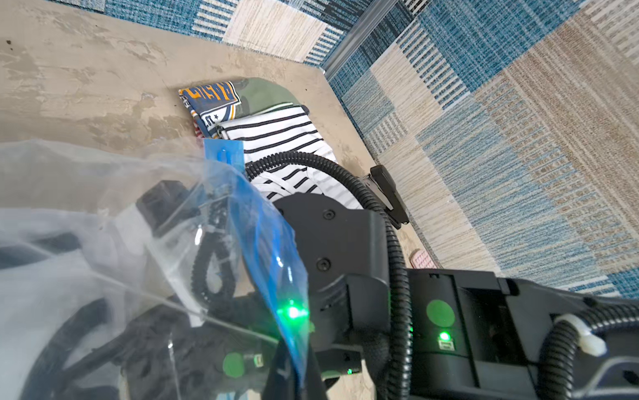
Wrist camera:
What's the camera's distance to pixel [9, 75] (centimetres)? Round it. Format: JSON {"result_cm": 25}
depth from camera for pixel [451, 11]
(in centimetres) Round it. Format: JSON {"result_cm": 61}
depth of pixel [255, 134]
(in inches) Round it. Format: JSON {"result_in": 16}
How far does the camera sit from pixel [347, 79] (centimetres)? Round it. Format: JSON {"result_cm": 78}
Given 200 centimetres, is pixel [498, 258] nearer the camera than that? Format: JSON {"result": true}
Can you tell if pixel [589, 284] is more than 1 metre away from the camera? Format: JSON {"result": false}
